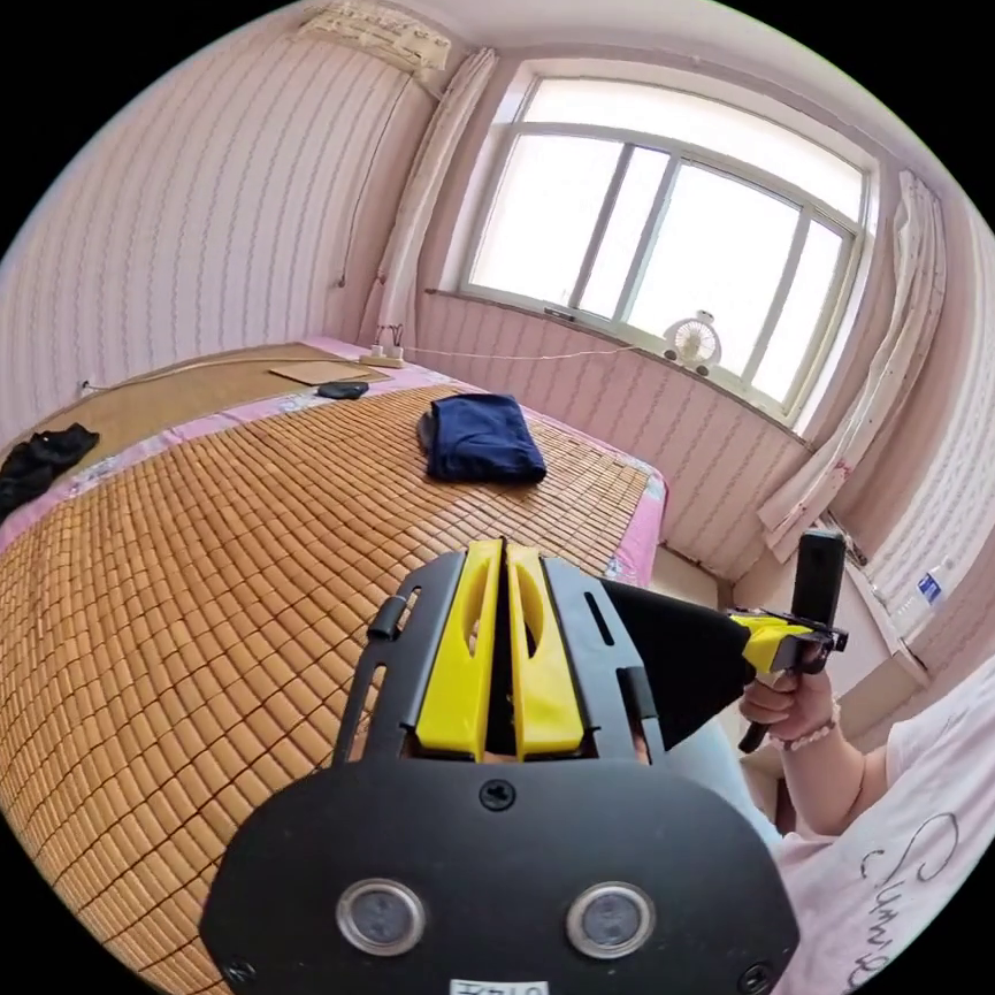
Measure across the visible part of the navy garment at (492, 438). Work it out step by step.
Actual span ≈ 26.1 cm
Endpoints: (429, 438), (532, 438)
Apparent span = 532 - 429 = 103 px
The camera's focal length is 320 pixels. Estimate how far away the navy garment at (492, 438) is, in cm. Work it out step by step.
Depth = focal length * actual span / apparent span = 320 * 26.1 / 103 = 81.1 cm
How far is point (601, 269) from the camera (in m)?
1.526
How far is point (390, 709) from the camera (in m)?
0.064
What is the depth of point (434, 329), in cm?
199.9
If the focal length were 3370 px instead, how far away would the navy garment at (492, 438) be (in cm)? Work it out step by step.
Depth = focal length * actual span / apparent span = 3370 * 26.1 / 103 = 854.0 cm
